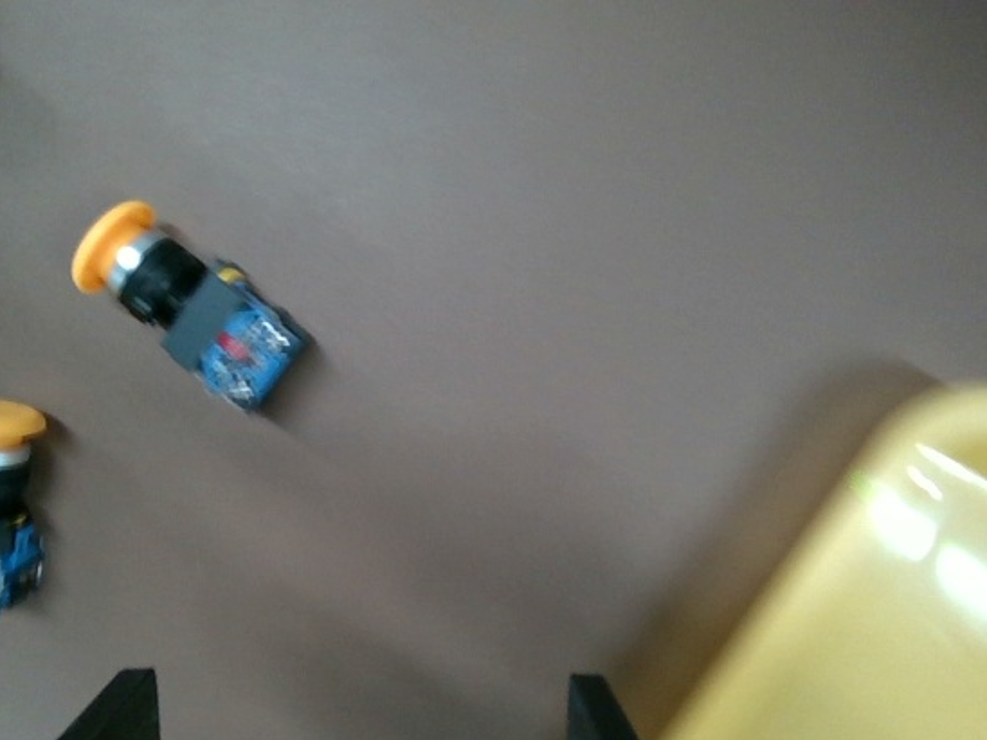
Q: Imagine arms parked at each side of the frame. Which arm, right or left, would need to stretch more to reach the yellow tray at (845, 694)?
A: Left
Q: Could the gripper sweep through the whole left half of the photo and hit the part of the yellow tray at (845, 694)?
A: No
